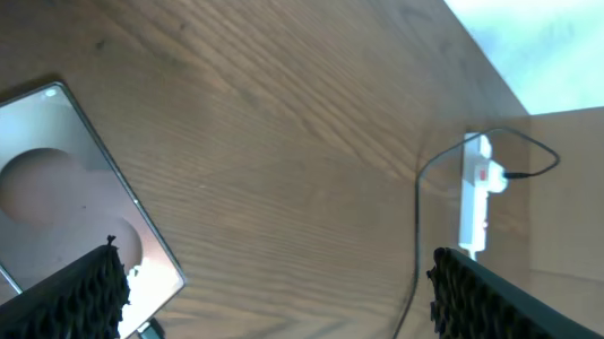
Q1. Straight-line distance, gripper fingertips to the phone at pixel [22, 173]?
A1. 7.2 inches

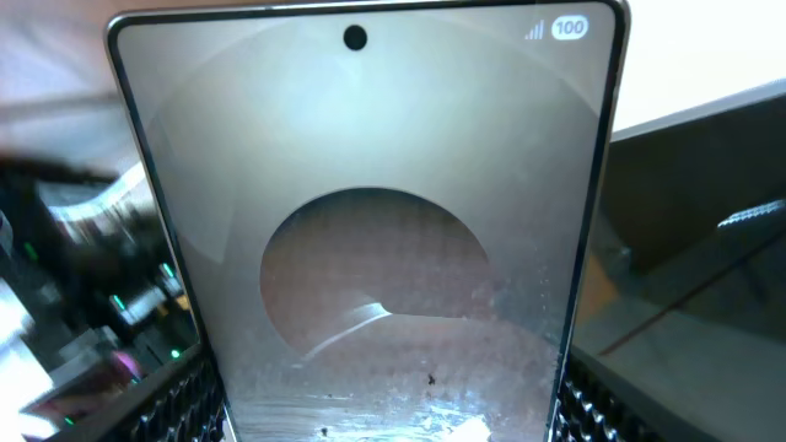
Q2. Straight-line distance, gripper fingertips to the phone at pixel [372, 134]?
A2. 2.2 inches

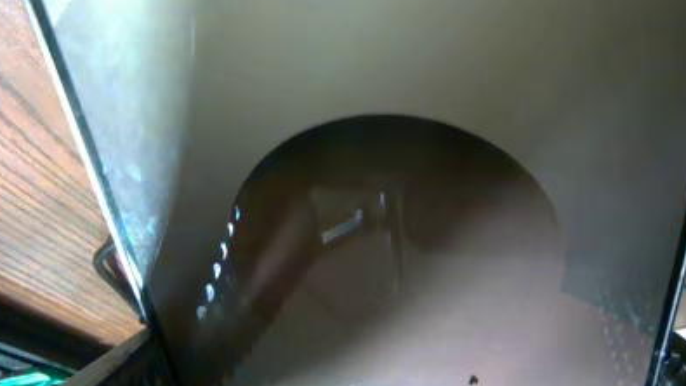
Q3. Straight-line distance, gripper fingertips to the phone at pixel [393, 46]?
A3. 2.1 inches

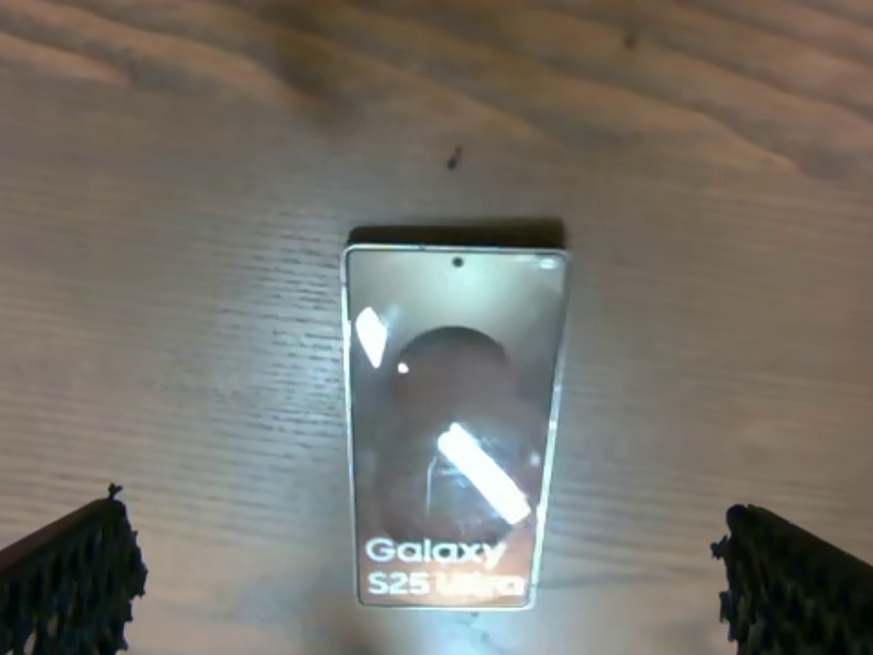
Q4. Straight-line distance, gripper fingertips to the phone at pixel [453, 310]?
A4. 4.6 inches

